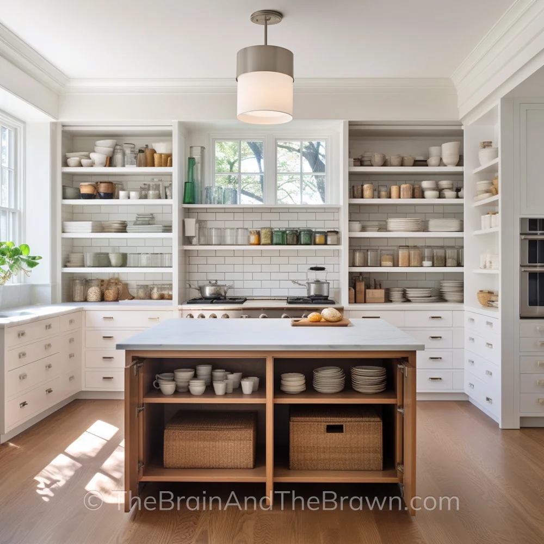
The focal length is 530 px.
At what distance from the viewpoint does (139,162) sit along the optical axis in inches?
219

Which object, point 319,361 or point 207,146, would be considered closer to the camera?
point 319,361

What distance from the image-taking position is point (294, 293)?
5.85 meters

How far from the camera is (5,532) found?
8.43 feet

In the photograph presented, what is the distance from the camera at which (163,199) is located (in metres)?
5.52

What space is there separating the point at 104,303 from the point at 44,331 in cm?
100

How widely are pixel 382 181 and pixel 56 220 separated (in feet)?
11.5

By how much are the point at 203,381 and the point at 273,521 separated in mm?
797

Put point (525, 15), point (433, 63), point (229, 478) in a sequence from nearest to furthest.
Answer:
point (229, 478), point (525, 15), point (433, 63)

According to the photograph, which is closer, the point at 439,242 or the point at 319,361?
the point at 319,361

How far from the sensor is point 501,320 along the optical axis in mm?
4355

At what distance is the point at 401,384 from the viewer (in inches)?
110

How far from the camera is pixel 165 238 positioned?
575cm

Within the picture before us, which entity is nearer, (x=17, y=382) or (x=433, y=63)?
(x=17, y=382)

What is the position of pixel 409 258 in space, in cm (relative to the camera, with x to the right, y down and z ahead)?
(143, -14, 549)

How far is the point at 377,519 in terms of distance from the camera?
2.70 m

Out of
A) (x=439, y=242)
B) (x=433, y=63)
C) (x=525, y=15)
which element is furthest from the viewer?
(x=439, y=242)

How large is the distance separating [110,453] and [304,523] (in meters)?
1.64

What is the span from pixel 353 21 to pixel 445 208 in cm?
255

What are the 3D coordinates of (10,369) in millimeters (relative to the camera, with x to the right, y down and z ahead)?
(-1942, 720, 3916)

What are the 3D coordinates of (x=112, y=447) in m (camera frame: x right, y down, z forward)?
(-1.15, 1.26, 3.79)

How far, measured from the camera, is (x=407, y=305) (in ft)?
17.2

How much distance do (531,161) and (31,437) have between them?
15.0 ft
